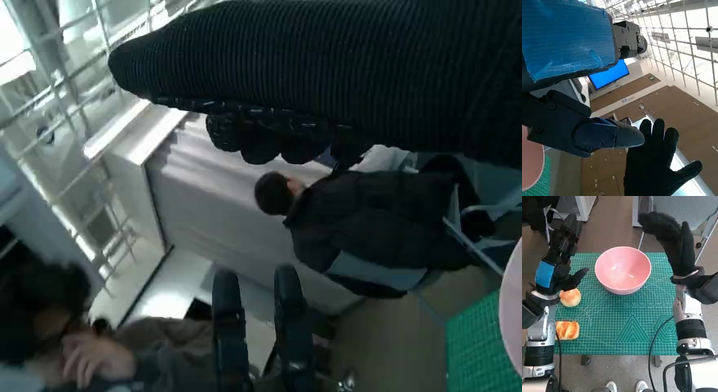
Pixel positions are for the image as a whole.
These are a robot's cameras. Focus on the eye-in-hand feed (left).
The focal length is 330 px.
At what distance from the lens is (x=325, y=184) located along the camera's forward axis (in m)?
1.27

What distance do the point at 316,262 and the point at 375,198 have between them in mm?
375

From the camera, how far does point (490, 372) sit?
0.38 meters

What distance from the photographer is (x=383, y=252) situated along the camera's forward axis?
3.493 feet

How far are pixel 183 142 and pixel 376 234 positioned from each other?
8.374 feet

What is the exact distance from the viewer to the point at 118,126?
114.73 inches

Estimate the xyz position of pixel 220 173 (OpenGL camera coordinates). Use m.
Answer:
(-0.380, 0.197, -3.171)

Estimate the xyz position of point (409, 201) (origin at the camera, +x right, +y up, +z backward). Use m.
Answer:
(0.501, -0.025, -1.099)

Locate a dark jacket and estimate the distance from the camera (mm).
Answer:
(351, 221), 1155 mm

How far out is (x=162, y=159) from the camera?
10.771 ft

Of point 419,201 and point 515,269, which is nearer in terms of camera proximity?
point 515,269

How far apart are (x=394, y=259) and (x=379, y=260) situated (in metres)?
0.05

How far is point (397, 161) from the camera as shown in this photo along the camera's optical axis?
1255mm

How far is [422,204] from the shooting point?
1.10 metres

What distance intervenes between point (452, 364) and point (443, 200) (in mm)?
827

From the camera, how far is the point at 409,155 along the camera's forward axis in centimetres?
130.6

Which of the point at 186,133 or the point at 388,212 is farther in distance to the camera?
the point at 186,133
